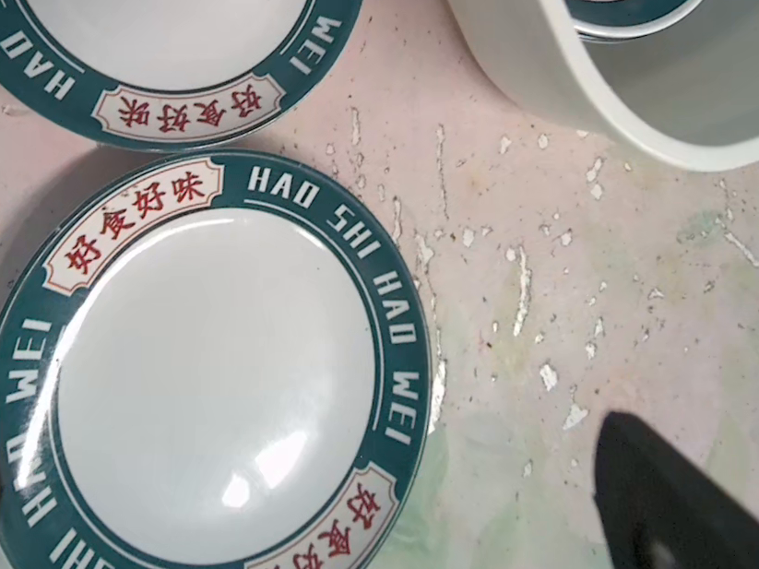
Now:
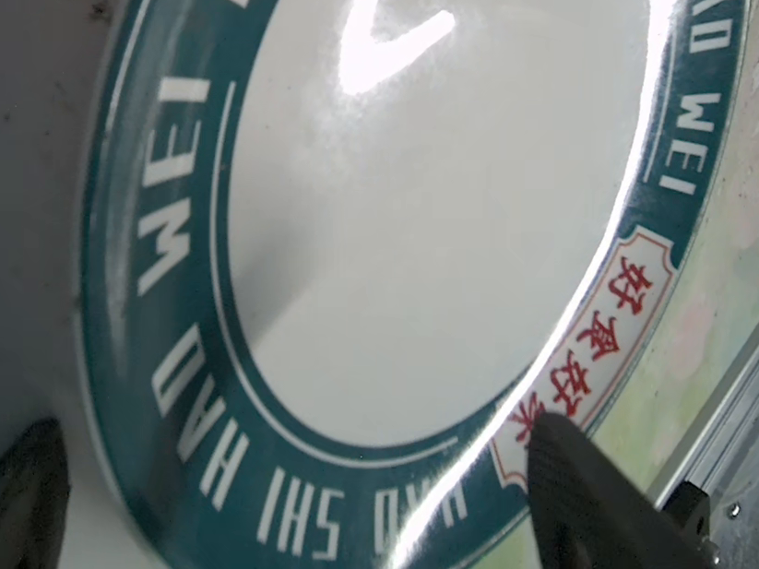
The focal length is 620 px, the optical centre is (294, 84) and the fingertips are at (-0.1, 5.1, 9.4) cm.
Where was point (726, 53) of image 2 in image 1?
[416, 344]
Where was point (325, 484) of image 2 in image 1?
[102, 555]
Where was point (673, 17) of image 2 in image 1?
[374, 318]
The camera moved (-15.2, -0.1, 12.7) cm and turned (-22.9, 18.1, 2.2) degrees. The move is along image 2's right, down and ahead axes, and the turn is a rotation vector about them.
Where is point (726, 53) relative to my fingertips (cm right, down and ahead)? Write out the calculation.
Match in image 1: (416, 344)
Lens distortion: small
Without the rotation = (416, 344) rotated by (22.9, -18.1, -2.2) degrees = (218, 79)
Shift in x = 218 - 726 = -508 px
Pixels from centre = 218 - 294 = -76 px
Depth = (focal length × move right - pixels from centre × move ahead) / shift = (620 × (-15.2) - (-76) × 12.7) / (-508) = (-9424 - (-965.2)) / (-508) = -8458.8 / (-508) = 16.7 cm
Right of the camera = (x - centre x) × depth / focal length = (726 - 294) × 16.7 / 620 = 11.6 cm
Down from the camera = (y - centre y) × depth / focal length = (53 - 84) × 16.7 / 620 = -0.8 cm
Offset = (right, down, depth) - fingertips = (11.6, -0.8, 16.7) - (-0.1, 5.1, 9.4) = (11.7, -5.9, 7.3) cm
Between the fingers? no
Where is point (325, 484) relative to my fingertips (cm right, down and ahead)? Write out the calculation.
Match in image 1: (102, 555)
Lens distortion: small
Without the rotation = (102, 555) rotated by (22.9, -18.1, -2.2) degrees = (-65, 288)
Shift in x = -65 - 325 = -390 px
Pixels from centre = -65 - 294 = -359 px
Depth = (focal length × move right - pixels from centre × move ahead) / shift = (620 × (-15.2) - (-359) × 12.7) / (-390) = (-9424 - (-4559.3)) / (-390) = -4864.7 / (-390) = 12.5 cm
Right of the camera ≈ 0.6 cm
Down from the camera ≈ 7.5 cm
Offset = (right, down, depth) - fingertips = (0.6, 7.5, 12.5) - (-0.1, 5.1, 9.4) = (0.7, 2.4, 3.1) cm
Between the fingers? no
